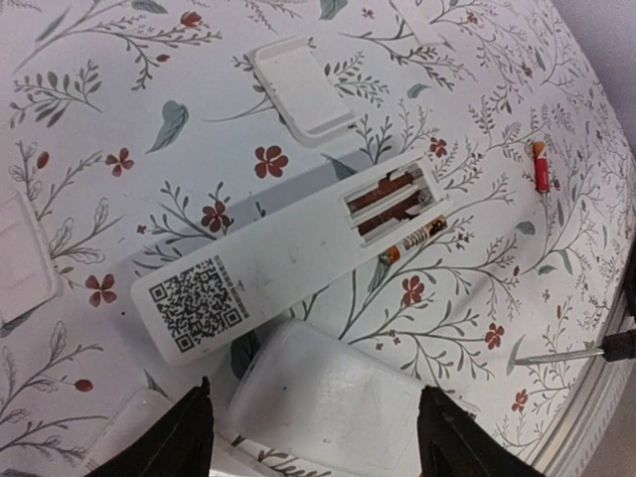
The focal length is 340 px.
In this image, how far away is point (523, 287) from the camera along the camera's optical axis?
20.3cm

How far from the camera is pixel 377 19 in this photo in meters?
0.194

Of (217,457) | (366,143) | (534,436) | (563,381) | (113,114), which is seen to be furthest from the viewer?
(563,381)

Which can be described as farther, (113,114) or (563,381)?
(563,381)

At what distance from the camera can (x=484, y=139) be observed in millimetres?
209

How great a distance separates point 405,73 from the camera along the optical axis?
19.3 centimetres

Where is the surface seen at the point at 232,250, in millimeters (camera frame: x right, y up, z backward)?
(-30, -6, -119)

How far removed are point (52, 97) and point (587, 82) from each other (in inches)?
22.09

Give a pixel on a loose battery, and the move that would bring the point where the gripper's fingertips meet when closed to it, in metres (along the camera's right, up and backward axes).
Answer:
(417,238), offset (0.051, 0.049, -0.069)

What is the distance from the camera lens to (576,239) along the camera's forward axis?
0.794 feet

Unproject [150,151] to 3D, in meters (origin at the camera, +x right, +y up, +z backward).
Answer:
(-0.072, 0.036, -0.133)

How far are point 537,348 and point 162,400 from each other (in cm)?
23.9

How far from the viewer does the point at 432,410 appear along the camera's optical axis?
0.081m

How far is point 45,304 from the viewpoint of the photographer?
108mm

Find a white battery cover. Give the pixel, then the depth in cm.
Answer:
(302, 89), 16.1 cm

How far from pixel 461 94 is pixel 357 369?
0.627 feet

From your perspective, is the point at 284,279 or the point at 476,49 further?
the point at 476,49

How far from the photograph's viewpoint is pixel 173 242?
13.2 centimetres

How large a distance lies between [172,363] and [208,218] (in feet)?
0.202
